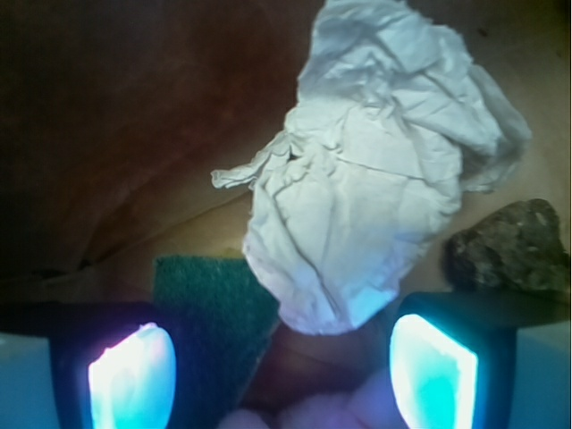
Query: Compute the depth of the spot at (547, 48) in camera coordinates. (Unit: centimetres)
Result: Somewhere near 8.9 centimetres.
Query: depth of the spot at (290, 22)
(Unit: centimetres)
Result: 8.0 centimetres, roughly.
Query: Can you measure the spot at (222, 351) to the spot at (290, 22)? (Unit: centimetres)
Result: It comes to 9.0 centimetres.
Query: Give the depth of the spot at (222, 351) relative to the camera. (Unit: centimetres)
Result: Around 7.4 centimetres.
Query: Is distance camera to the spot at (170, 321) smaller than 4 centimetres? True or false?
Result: false
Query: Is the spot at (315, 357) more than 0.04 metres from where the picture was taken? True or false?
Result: true
